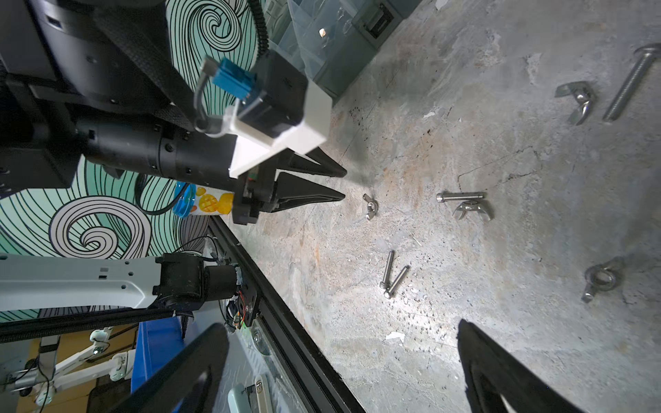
Q1. Pixel <109, 106> is less than 9 centimeters from camera, true? (Y/N)
A1. N

Q2. Compute the norm of the vector from pixel <496, 122> to pixel <344, 364>. Give it in cm. A rough figure will do. Number only.
A2. 27

Q3. Report the depth value at pixel <607, 30>. Give it in cm. A rough figure will do. Number only.
A3. 15

Q4. How far from pixel <109, 106> is pixel <237, 74> (cm)? A rough figure will do. Number only.
A4. 10

Q5. From pixel <393, 388>, how far is pixel <607, 30> (cm)? A rough figure will do. Number only.
A5. 30

Q6. distance camera pixel <289, 352>
Give it in cm. A rough figure will do. Number only.
A6. 34

Q7. Pixel <344, 364> is it farther from camera than pixel <496, 122>? (Y/N)
A7. Y

Q8. what's the gap in depth from pixel <237, 74> to pixel <393, 388>
Give it in cm. A rough figure will do. Number only.
A8. 9

